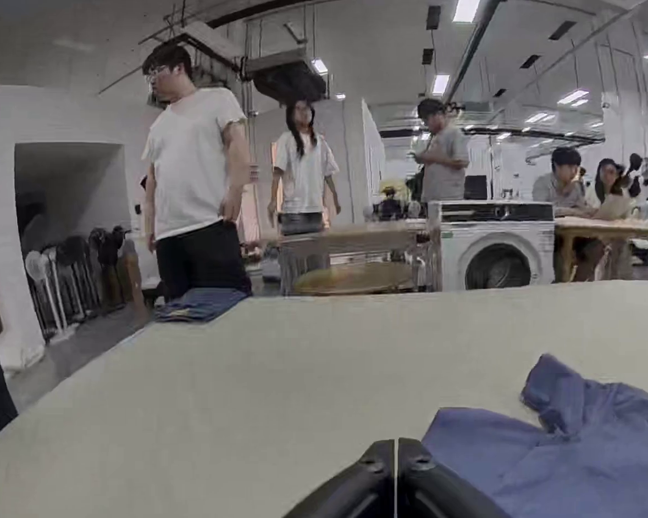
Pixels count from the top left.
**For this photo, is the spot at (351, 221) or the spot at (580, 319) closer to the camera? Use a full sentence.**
Weighing the spot at (351, 221) against the spot at (580, 319) for camera distance, the nearer is the spot at (580, 319).

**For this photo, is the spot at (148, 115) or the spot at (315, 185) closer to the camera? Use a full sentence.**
Weighing the spot at (148, 115) against the spot at (315, 185) for camera distance, the nearer is the spot at (315, 185).

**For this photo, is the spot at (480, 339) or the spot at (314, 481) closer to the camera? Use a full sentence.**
Weighing the spot at (480, 339) against the spot at (314, 481) for camera distance, the nearer is the spot at (314, 481).

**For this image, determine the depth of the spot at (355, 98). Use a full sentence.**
The spot at (355, 98) has a depth from the camera of 6.00 meters.

